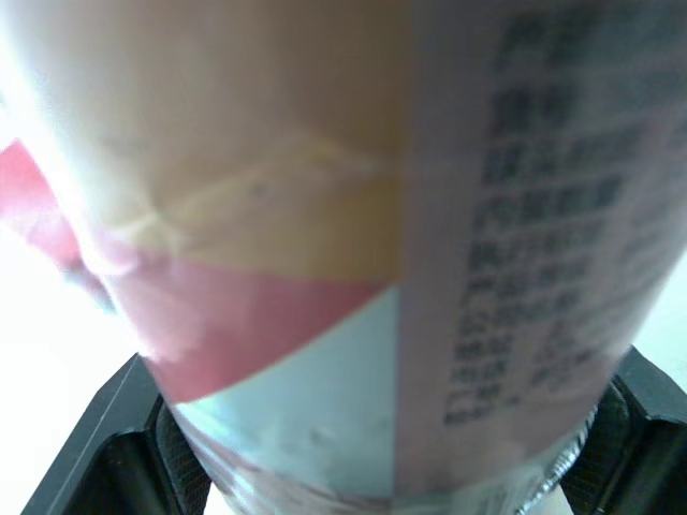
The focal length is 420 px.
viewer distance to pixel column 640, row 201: 0.046 m.
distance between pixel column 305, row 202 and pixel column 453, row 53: 0.019 m.
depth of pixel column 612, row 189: 0.044 m.
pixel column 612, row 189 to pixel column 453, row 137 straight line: 0.020 m.
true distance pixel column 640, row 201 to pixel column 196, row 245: 0.049 m.
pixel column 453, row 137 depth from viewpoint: 0.039 m.
